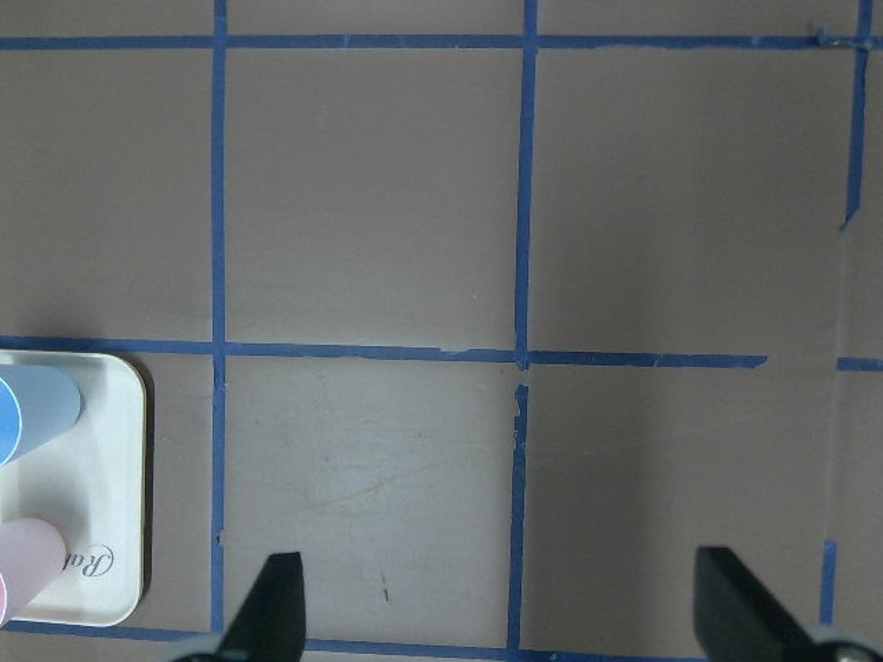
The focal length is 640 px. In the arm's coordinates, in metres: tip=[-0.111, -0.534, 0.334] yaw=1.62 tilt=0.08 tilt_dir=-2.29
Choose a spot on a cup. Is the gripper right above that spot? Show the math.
Cup: at (37, 396)
Going straight down, the gripper lands at: (487, 385)
Offset right in the picture ≈ -0.324 m
Offset up in the picture ≈ 0.000 m
Picture right, in the arm's axes = (cos(yaw), sin(yaw)) = (cos(1.62), sin(1.62)) = (-0.049, 0.999)
Picture up, in the arm's axes = (-sin(yaw), cos(yaw)) = (-0.999, -0.049)
Move = offset right * picture right + offset up * picture up = -0.324 * (-0.049, 0.999) + 0.000 * (-0.999, -0.049) = (0.016, -0.324) m
Target = tip + move = (-0.111, -0.534) + (0.016, -0.324) = (-0.095, -0.858) m
Distance to move = sqrt(0.016^2 + (-0.324)^2) = 0.324 m
Lined up (within 0.02 m)? 0.324 >= 0.02, so no
